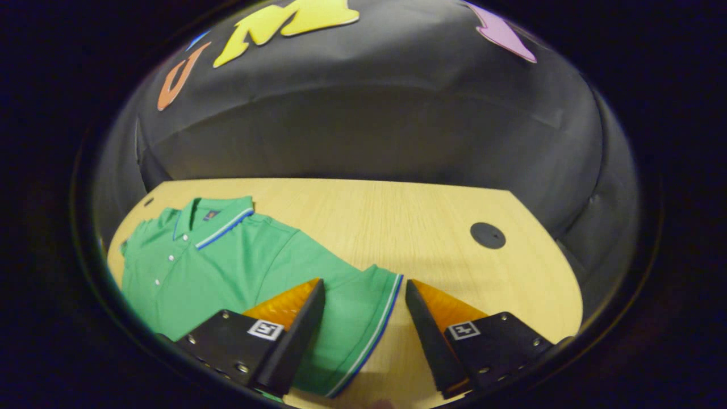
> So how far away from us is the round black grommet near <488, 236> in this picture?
Approx. 191 millimetres
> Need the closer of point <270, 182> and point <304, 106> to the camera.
Point <304, 106>
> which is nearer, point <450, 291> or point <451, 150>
Point <450, 291>
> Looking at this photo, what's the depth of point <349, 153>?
Approx. 298 millimetres
